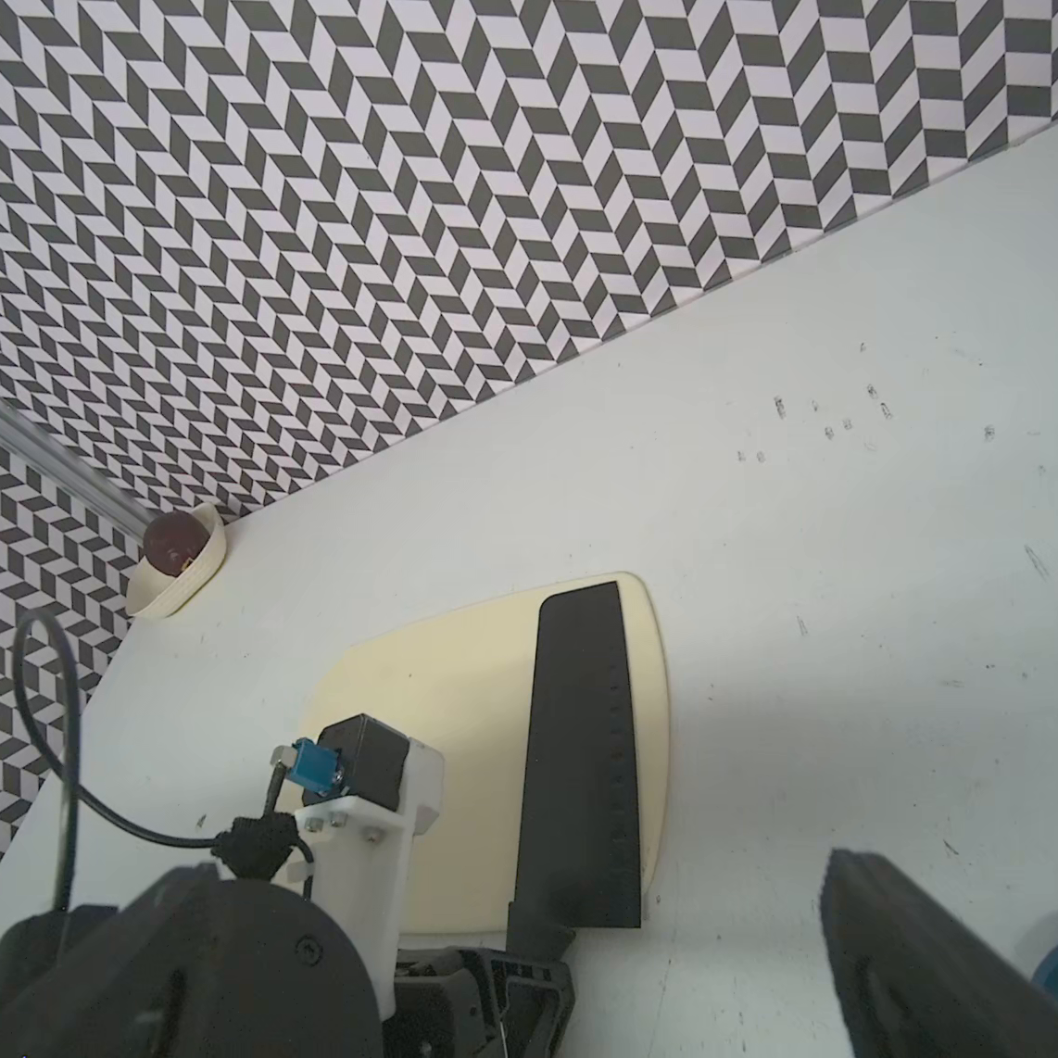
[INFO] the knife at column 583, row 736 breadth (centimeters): 5.8
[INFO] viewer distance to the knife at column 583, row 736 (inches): 13.1
